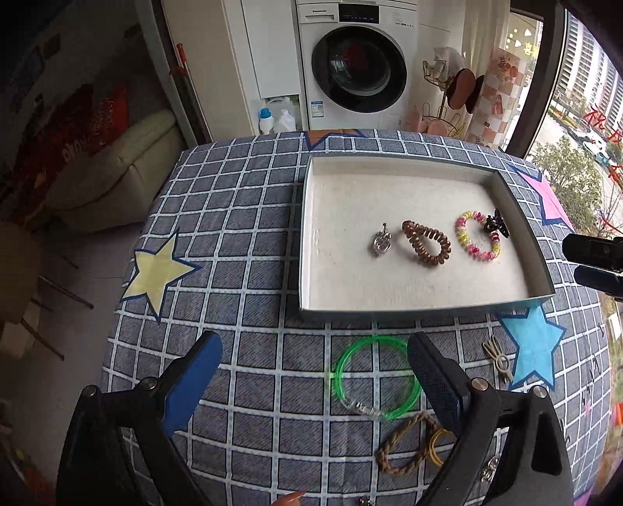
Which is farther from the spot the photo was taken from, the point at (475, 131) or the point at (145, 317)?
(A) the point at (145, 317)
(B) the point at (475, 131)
B
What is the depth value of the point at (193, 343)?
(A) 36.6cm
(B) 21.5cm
B
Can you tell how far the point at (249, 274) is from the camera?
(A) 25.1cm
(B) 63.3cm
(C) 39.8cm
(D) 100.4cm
A
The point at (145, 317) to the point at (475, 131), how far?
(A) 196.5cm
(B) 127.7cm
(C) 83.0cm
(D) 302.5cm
B
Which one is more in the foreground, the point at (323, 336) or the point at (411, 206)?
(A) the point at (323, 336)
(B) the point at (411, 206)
A
